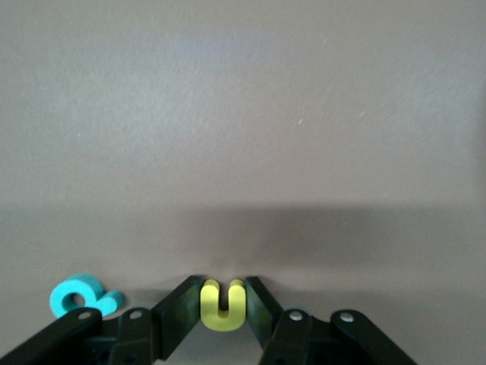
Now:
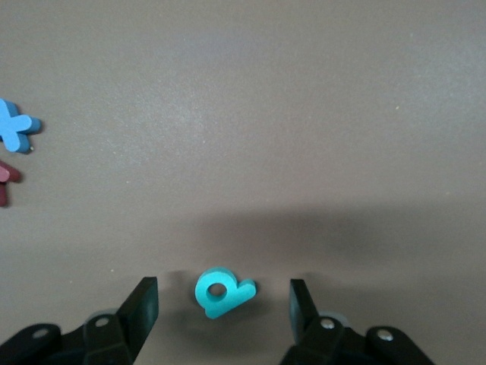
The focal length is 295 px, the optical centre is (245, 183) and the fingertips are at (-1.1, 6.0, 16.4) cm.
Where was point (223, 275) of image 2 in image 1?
[83, 285]
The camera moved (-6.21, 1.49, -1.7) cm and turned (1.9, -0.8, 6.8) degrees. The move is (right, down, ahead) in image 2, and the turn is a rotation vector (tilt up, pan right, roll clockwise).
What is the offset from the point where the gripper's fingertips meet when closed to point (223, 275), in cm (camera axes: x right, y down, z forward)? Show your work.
Match in image 1: (83, 285)
Lens distortion: small
Without the rotation = (83, 285) rotated by (-1.9, 0.8, -6.8) degrees = (100, 314)
Shift in x = 100 - 223 = -123 px
Pixels from centre = 100 - 245 = -145 px
Depth = (focal length * move right - pixels from centre * move ahead) / shift = (295 * (-6.21) - (-145) * (-1.7)) / (-123) = (-1831.95 - 246.5) / (-123) = -2078.45 / (-123) = 16.9 cm
Right of the camera = (x - centre x) * depth / focal length = (223 - 245) * 16.9 / 295 = -1.3 cm
Down from the camera = (y - centre y) * depth / focal length = (275 - 183) * 16.9 / 295 = 5.3 cm
Offset = (right, down, depth) - fingertips = (-1.3, 5.3, 16.9) - (-1.1, 6.0, 16.4) = (-0.2, -0.7, 0.5) cm
Would closing now pinch that exact spot? maybe
